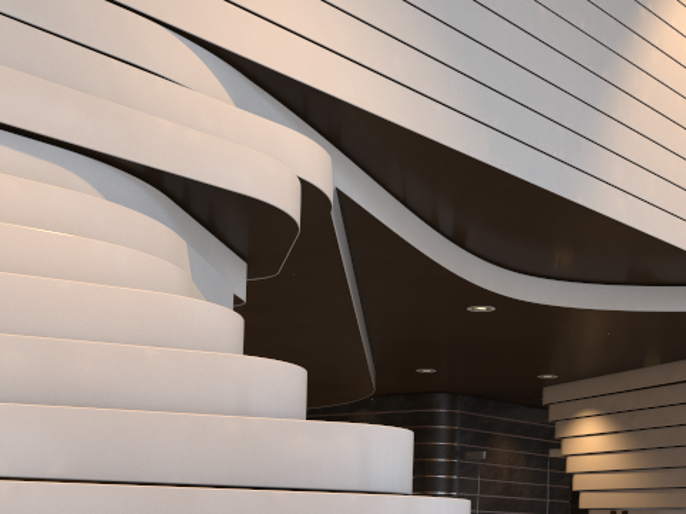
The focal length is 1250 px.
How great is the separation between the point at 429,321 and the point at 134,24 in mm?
5190

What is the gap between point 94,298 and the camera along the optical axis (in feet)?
10.9

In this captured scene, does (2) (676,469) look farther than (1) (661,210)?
Yes

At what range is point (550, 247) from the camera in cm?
770

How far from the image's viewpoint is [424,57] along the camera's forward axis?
5.73 m

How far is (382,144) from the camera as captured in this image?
5813 mm

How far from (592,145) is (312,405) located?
288 inches

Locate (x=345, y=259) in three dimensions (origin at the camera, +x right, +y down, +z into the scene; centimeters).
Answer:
(1, 2, 660)

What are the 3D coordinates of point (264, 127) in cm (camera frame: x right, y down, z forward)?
(-30, -47, 486)

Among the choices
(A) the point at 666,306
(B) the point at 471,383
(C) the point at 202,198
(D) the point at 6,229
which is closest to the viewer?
(D) the point at 6,229

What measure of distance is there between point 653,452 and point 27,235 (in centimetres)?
889

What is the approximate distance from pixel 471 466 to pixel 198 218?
9.28m

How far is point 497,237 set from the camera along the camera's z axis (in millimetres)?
7477

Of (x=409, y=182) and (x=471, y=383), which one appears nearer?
(x=409, y=182)

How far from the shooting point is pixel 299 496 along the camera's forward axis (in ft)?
9.66

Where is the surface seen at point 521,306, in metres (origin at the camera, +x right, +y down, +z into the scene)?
(1.20, 0.34, 8.63)

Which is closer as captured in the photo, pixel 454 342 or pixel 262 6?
pixel 262 6

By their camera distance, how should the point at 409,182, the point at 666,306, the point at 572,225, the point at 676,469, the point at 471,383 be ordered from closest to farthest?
the point at 409,182 < the point at 572,225 < the point at 666,306 < the point at 676,469 < the point at 471,383

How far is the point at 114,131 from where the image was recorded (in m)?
4.15

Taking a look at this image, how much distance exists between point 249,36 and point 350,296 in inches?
111

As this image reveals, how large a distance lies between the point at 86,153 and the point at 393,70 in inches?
70.7

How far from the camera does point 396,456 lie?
3209mm

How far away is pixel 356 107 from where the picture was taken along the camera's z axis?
5338 mm
